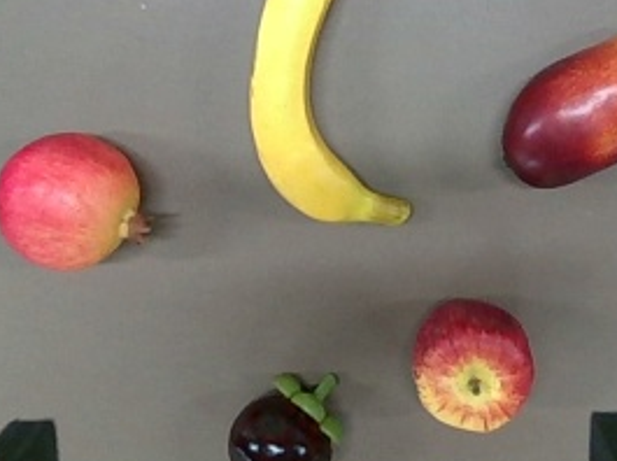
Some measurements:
Prompt: Vertically in the frame, which direction is the apple at (469, 364) from the banana at (310, 178): down or up?
Response: Down

Prompt: Is the apple at (469, 364) too wide for the jaws at an opening of 100 mm? (yes/no)
Response: No

Prompt: Horizontally, relative to the apple at (469, 364), is the banana at (310, 178) left or right in the picture?
Response: Left

Prompt: Moving the dark fruit at (282, 434) horizontally to reach the apple at (469, 364): right or left?
Response: Right

Prompt: Toward the dark fruit at (282, 434) in the image: is the banana at (310, 178) moved up or down?
Response: Down

